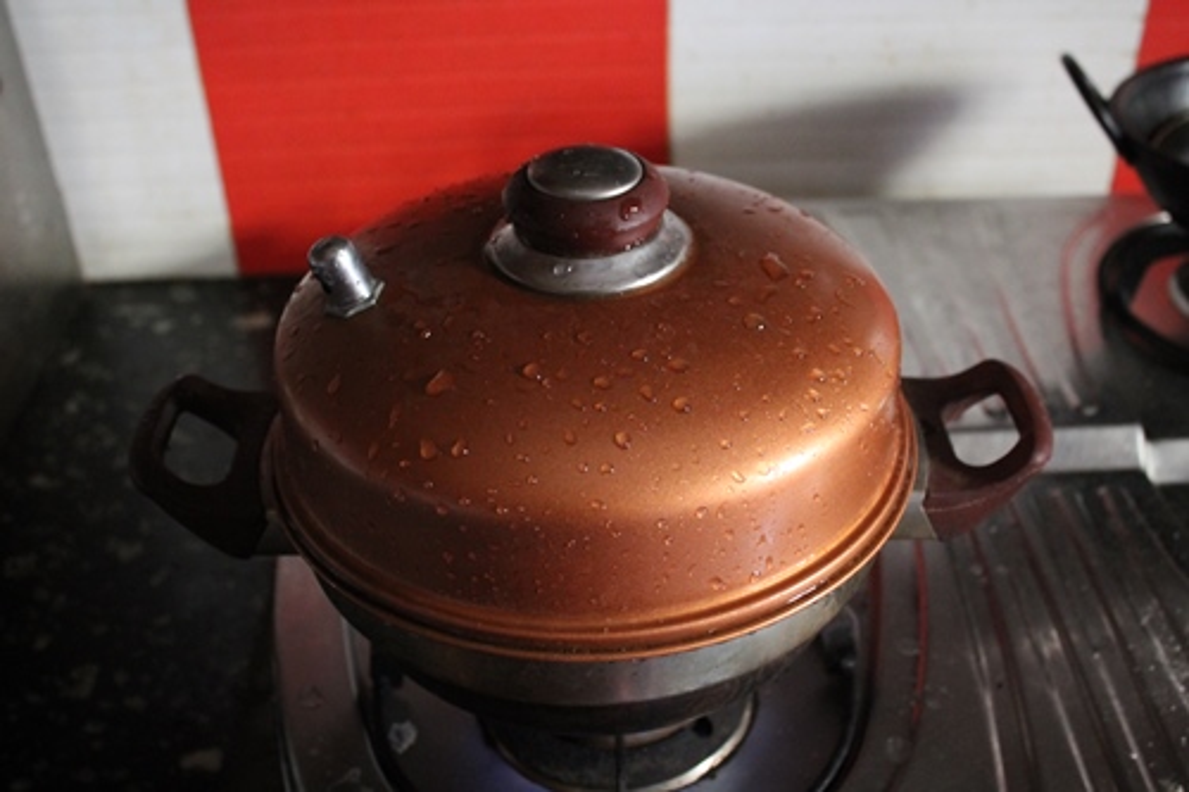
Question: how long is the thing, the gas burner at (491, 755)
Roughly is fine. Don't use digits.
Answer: two hundred fifty-nine millimetres

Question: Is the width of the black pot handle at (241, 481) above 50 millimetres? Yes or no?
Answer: yes

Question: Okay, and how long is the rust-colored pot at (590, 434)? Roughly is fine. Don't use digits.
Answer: three hundred thirty-six millimetres

